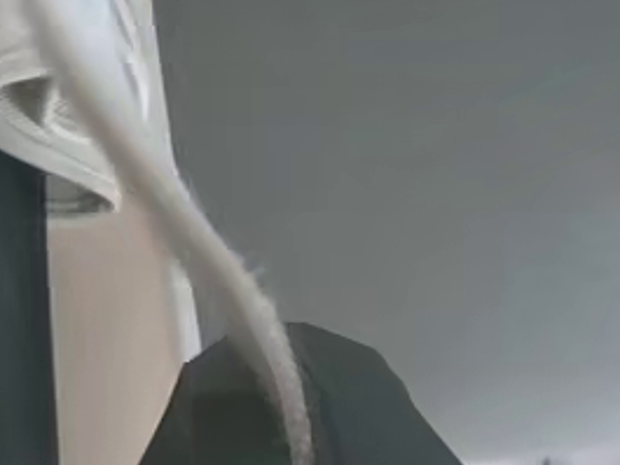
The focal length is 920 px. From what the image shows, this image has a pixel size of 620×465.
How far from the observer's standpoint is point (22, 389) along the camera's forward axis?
250mm

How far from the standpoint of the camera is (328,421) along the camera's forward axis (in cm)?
7.1

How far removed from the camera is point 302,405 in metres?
0.072

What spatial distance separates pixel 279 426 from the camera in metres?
0.070

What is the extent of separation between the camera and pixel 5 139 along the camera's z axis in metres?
0.254

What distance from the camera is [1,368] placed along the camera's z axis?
237 millimetres
